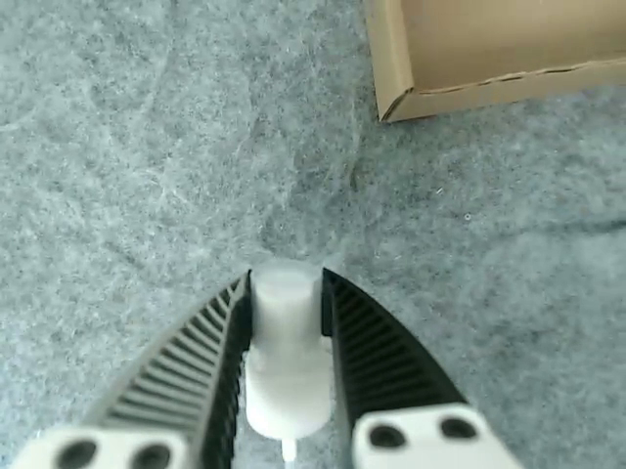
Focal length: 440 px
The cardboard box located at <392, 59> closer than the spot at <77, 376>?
yes
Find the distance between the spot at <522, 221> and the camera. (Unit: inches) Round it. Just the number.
7
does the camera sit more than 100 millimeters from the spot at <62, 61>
yes
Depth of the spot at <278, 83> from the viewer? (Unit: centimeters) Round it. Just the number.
20
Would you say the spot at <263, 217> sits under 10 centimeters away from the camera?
no
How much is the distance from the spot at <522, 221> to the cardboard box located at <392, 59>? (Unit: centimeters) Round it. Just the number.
9
